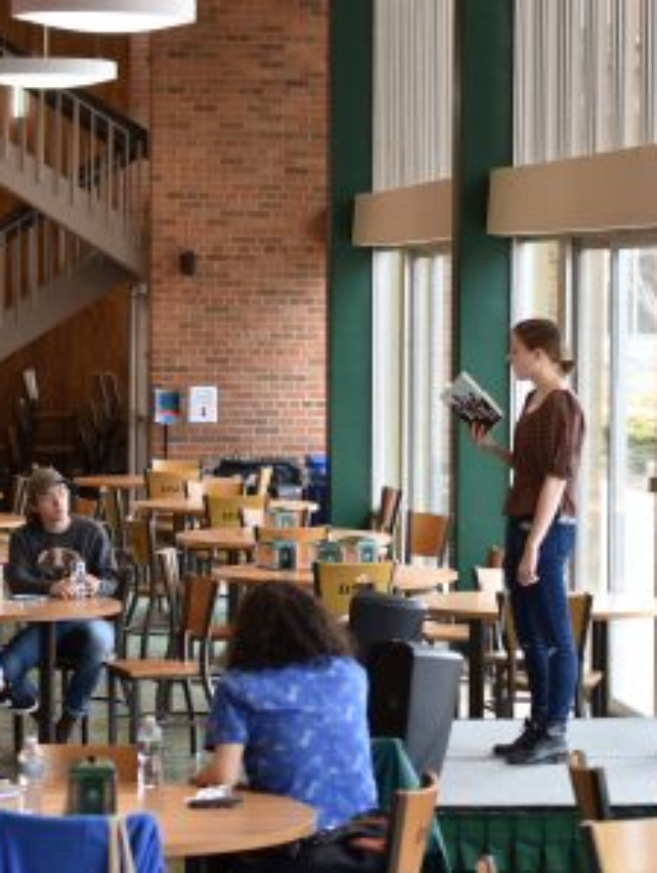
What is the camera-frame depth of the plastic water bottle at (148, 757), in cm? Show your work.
Edge pixels: (148, 714), (148, 791)
Real size across the view ≈ 19.9 cm
Apparent size = 791 - 714 = 77 px
Focal length ≈ 2780 px
Distance from the camera = focal length * real size / apparent size = 2780 * 19.9 / 77 = 718.5 cm
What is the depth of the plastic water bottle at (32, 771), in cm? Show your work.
Edge pixels: (30, 733), (35, 807)
Real size across the view ≈ 18.9 cm
Apparent size = sqrt((35 - 30)^2 + (807 - 733)^2) = 74 px
Distance from the camera = focal length * real size / apparent size = 2780 * 18.9 / 74 = 710.0 cm
